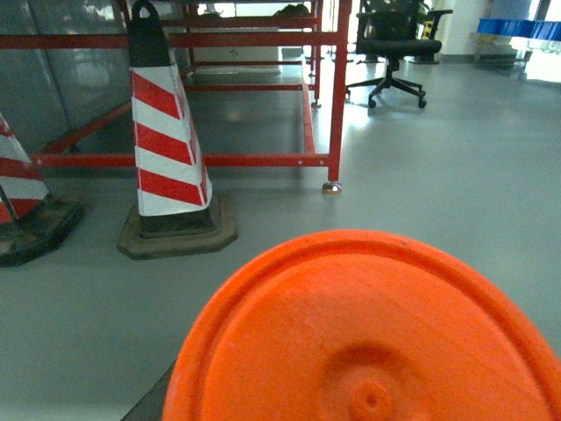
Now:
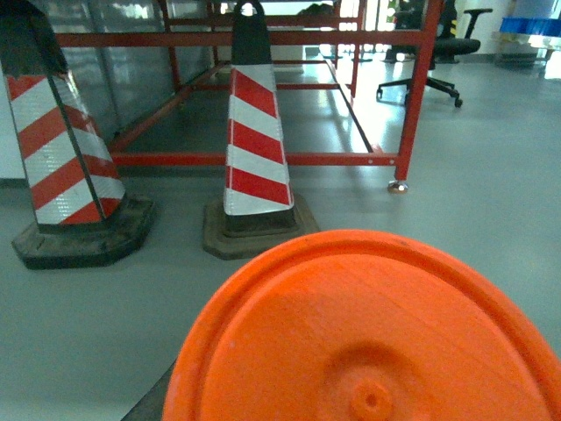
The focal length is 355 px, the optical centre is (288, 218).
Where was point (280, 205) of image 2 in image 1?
[193, 206]
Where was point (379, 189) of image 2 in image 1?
[312, 189]
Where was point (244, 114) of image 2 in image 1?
[146, 116]
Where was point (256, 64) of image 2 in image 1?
[155, 66]
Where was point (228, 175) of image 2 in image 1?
[137, 177]
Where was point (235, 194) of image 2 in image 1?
[146, 195]
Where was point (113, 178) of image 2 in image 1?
[33, 179]
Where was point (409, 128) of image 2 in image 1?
[337, 127]
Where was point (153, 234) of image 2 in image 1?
[75, 235]
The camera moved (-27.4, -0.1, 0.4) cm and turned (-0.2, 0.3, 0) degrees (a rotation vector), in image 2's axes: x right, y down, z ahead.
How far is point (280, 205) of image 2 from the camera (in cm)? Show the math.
Match in image 1: (193, 206)
Lens distortion: small
Corrected for the turn = (193, 206) rotated by (0.2, -0.3, 0) degrees = (191, 205)
Disparity in x = 191 - 280 = -89 px
Pixels from centre = 191 - 288 = -97 px
Depth = (focal length · move right - pixels from centre · move ahead) / disparity = (355 · (-27.4) - (-97) · 0.4) / (-89) = (-9727 - (-38.8)) / (-89) = -9688.2 / (-89) = 108.9 cm
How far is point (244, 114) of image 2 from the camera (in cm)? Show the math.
Match in image 1: (146, 116)
Lens distortion: small
Corrected for the turn = (146, 116) rotated by (0.2, -0.3, 0) degrees = (144, 114)
Disparity in x = 144 - 244 = -100 px
Pixels from centre = 144 - 288 = -144 px
Depth = (focal length · move right - pixels from centre · move ahead) / disparity = (355 · (-27.4) - (-144) · 0.4) / (-100) = (-9727 - (-57.6)) / (-100) = -9669.4 / (-100) = 96.7 cm
